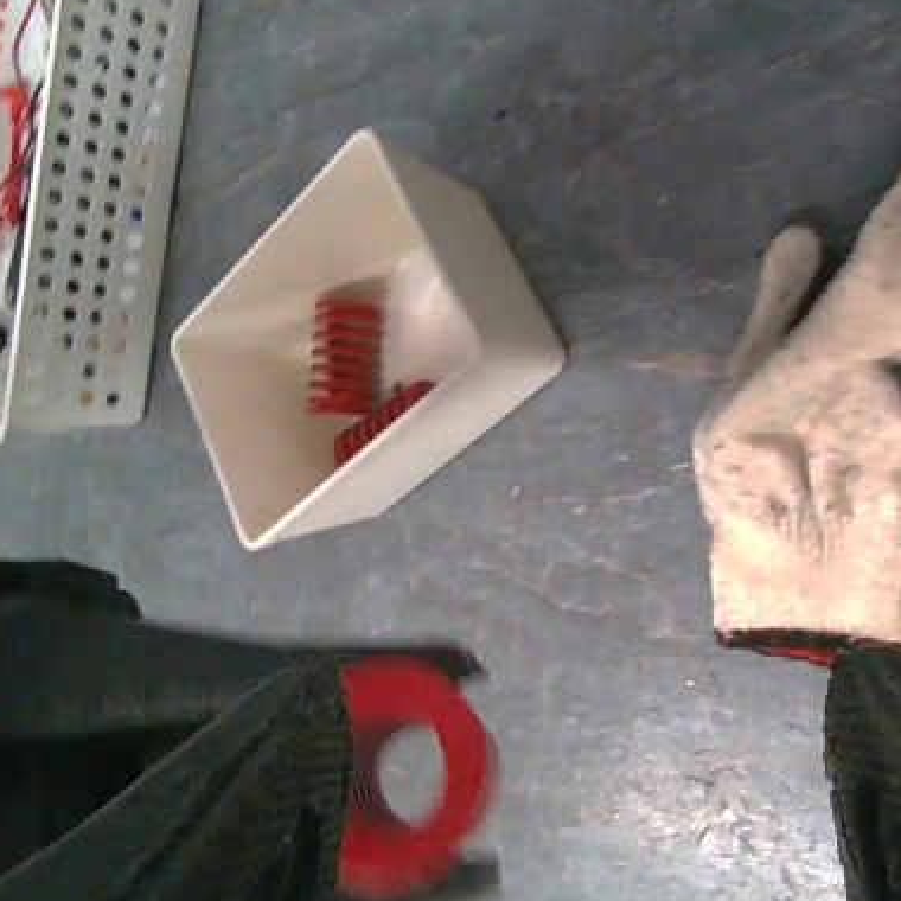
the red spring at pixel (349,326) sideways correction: left by 0.100 meters
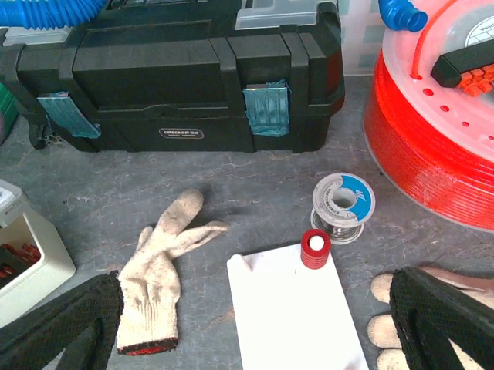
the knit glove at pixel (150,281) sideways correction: left by 0.112 meters
